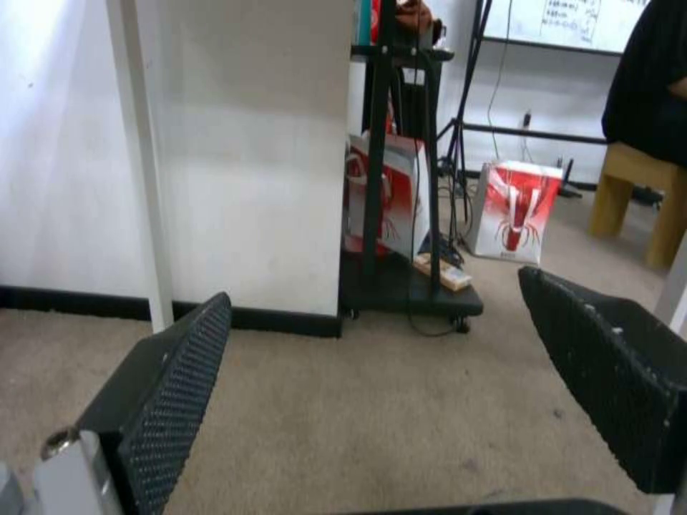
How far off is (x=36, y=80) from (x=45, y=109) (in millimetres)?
45

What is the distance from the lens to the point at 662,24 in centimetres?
147.4

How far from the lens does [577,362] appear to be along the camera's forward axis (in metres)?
0.088

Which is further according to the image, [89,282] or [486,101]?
[486,101]

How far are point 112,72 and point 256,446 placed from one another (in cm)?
67.0

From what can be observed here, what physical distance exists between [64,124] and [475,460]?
40.82 inches

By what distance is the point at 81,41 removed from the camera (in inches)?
28.49

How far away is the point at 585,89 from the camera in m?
2.660

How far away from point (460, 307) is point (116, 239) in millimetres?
918

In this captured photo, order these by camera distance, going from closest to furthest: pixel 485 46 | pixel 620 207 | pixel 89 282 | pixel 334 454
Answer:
pixel 334 454, pixel 89 282, pixel 620 207, pixel 485 46

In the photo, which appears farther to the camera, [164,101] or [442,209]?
[442,209]

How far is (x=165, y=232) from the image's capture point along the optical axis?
0.853 metres

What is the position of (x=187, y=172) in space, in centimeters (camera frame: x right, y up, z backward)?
(-36.9, 16.2, -80.7)

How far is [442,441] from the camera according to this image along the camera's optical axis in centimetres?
69.3

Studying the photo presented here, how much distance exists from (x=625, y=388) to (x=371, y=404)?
0.717m

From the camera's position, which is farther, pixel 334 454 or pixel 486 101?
pixel 486 101

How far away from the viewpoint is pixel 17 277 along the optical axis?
891 millimetres

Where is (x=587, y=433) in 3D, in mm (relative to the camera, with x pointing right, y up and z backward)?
(520, -273, -742)

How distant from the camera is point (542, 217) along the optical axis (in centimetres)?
140.5

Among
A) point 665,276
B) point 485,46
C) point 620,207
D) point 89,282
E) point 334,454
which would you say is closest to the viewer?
point 334,454

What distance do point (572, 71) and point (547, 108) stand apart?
25.2cm

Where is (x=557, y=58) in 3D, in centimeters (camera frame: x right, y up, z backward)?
(159.7, 116.6, -259.2)

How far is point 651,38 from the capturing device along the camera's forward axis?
4.949ft
